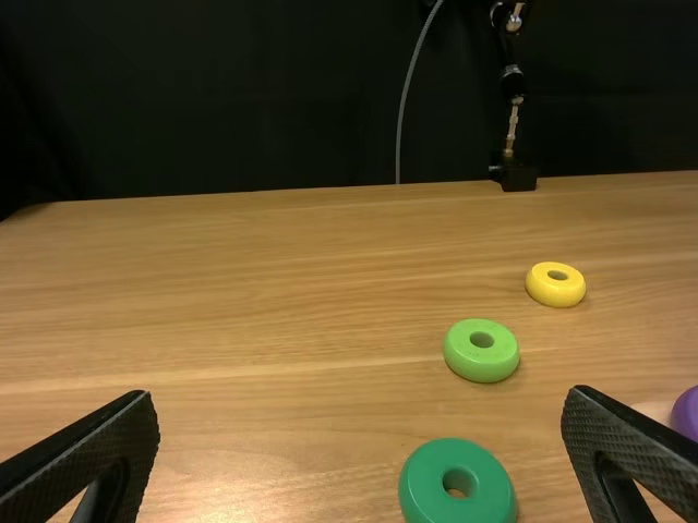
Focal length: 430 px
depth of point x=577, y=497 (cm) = 22
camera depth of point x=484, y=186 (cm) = 60
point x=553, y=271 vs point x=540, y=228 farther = point x=540, y=228
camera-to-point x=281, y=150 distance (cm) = 66
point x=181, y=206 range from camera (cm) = 57
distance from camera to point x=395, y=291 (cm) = 39
